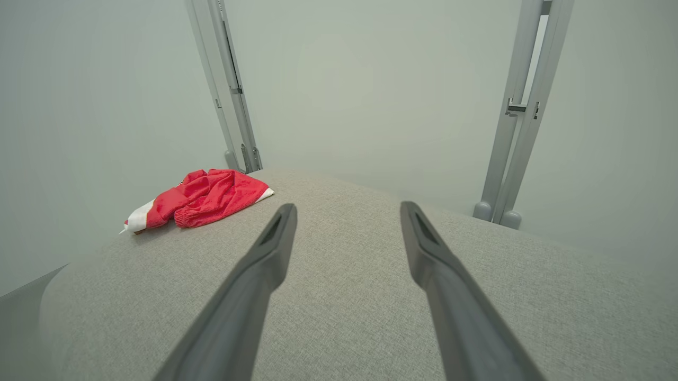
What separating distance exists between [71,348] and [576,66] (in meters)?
0.87

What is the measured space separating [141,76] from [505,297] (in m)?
1.13

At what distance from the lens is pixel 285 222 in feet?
0.32

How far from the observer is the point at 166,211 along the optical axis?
1.439 feet

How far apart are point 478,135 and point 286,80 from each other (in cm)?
66.1

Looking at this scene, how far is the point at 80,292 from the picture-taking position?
0.35 meters

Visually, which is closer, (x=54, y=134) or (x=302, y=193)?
(x=302, y=193)

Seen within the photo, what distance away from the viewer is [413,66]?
2.135 ft

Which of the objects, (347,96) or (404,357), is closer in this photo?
(404,357)

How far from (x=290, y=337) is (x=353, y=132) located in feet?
2.25

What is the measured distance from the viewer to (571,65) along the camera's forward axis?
46.3 centimetres

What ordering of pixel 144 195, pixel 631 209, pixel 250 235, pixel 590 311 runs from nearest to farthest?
pixel 590 311 < pixel 250 235 < pixel 631 209 < pixel 144 195

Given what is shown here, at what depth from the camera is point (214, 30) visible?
98.3 cm

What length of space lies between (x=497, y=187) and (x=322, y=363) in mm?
598

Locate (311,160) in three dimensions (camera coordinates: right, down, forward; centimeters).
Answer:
(-10.9, -11.6, 103.2)

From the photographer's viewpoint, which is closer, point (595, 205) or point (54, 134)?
point (595, 205)

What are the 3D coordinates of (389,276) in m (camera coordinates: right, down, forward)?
(0.061, 0.105, 0.314)

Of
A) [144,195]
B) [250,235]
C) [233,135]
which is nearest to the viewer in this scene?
[250,235]

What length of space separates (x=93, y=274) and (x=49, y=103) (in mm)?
674

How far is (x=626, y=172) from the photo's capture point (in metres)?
0.47

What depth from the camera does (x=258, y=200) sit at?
50.0cm

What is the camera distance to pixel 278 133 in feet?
3.57

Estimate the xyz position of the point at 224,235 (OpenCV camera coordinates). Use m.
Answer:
(-0.182, 0.074, 0.414)
